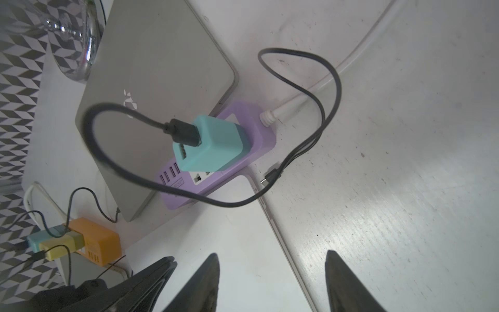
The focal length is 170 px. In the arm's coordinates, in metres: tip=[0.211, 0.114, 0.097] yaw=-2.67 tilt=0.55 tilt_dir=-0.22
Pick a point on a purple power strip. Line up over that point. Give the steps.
Purple power strip: at (241, 113)
Going straight down, the gripper lands at: (293, 205)
Offset right in the image: about -0.044 m
Offset up in the image: about 0.082 m
Image right, in the arm's axes = (cos(yaw), sin(yaw)) = (cos(-2.67), sin(-2.67)) = (-0.891, -0.454)
Image up, in the arm's axes = (-sin(yaw), cos(yaw)) = (0.454, -0.891)
Move = offset right * image right + offset up * image up = -0.044 * (-0.891, -0.454) + 0.082 * (0.454, -0.891) = (0.076, -0.053) m
New position = tip + move = (0.211, 0.114) + (0.076, -0.053) = (0.287, 0.061) m
Distance to move = sqrt(0.076^2 + (-0.053)^2) = 0.093 m
Lined up to begin with (within 0.02 m)? 0.093 >= 0.02, so no
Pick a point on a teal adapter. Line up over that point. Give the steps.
Teal adapter: at (224, 146)
Going straight down, the gripper lands at: (293, 205)
Offset right in the image: about -0.039 m
Offset up in the image: about 0.055 m
Image right, in the arm's axes = (cos(yaw), sin(yaw)) = (cos(-2.67), sin(-2.67)) = (-0.891, -0.454)
Image up, in the arm's axes = (-sin(yaw), cos(yaw)) = (0.454, -0.891)
Move = offset right * image right + offset up * image up = -0.039 * (-0.891, -0.454) + 0.055 * (0.454, -0.891) = (0.060, -0.031) m
New position = tip + move = (0.211, 0.114) + (0.060, -0.031) = (0.271, 0.083) m
Distance to move = sqrt(0.060^2 + (-0.031)^2) = 0.068 m
Lined up to begin with (within 0.02 m)? 0.068 >= 0.02, so no
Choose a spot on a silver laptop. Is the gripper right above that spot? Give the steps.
Silver laptop: at (163, 70)
Going straight down, the gripper lands at: (293, 205)
Offset right in the image: about -0.163 m
Offset up in the image: about 0.137 m
Image right, in the arm's axes = (cos(yaw), sin(yaw)) = (cos(-2.67), sin(-2.67)) = (-0.891, -0.454)
Image up, in the arm's axes = (-sin(yaw), cos(yaw)) = (0.454, -0.891)
Move = offset right * image right + offset up * image up = -0.163 * (-0.891, -0.454) + 0.137 * (0.454, -0.891) = (0.207, -0.048) m
New position = tip + move = (0.211, 0.114) + (0.207, -0.048) = (0.418, 0.066) m
Distance to move = sqrt(0.207^2 + (-0.048)^2) = 0.212 m
Lined up (within 0.02 m)? 0.212 >= 0.02, so no
